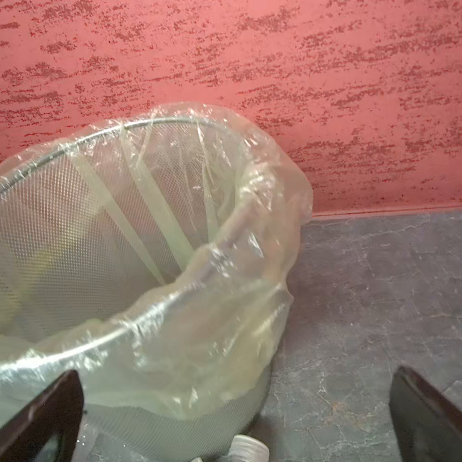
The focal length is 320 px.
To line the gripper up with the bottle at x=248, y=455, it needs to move 1.8 centimetres to the right.
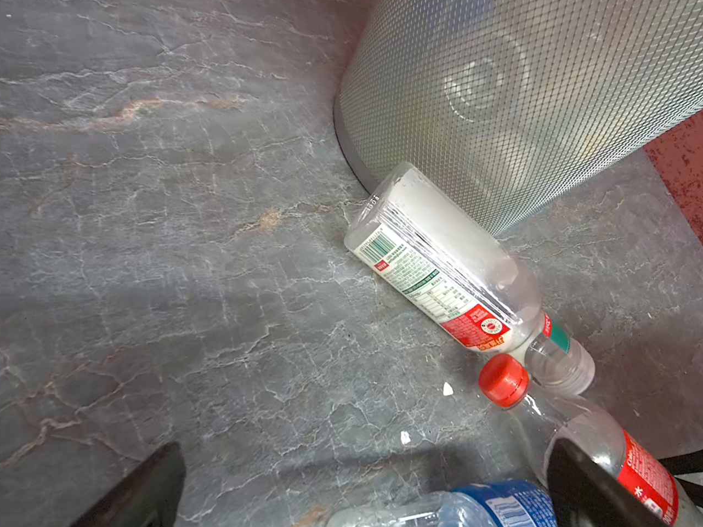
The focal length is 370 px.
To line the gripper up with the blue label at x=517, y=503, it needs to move 7.8 centimetres to the right.
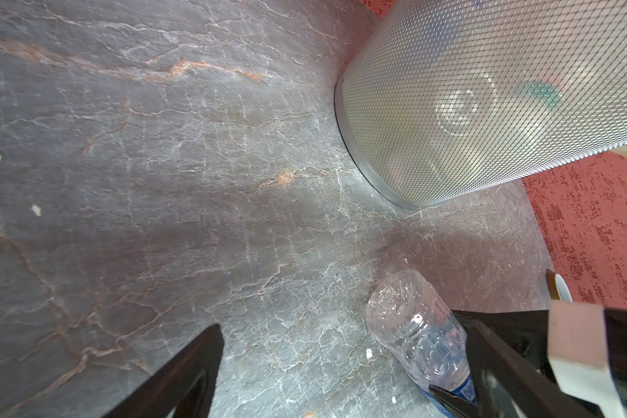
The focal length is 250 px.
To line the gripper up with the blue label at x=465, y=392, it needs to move 9.4 centimetres to the right.
